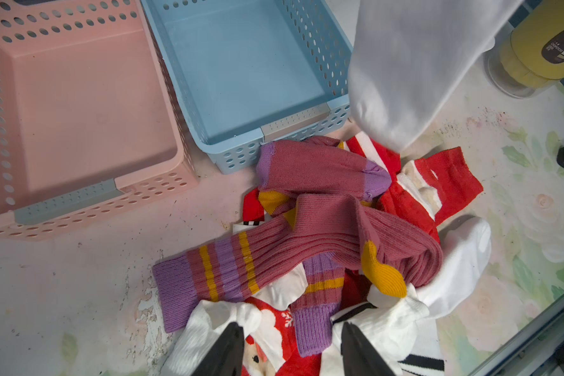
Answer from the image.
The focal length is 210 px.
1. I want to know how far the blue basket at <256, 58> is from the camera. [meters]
0.338 m.
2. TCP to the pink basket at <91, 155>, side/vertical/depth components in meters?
Left: 0.264 m, up: 0.015 m and forward: 0.215 m.
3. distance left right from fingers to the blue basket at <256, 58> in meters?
Left: 0.058 m.
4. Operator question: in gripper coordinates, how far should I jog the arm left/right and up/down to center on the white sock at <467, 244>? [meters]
Right: 0.223 m and down: 0.079 m.
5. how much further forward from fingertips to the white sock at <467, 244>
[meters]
0.157 m.
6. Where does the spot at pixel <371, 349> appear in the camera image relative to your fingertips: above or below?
Below.
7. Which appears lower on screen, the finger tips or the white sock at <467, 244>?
The finger tips.
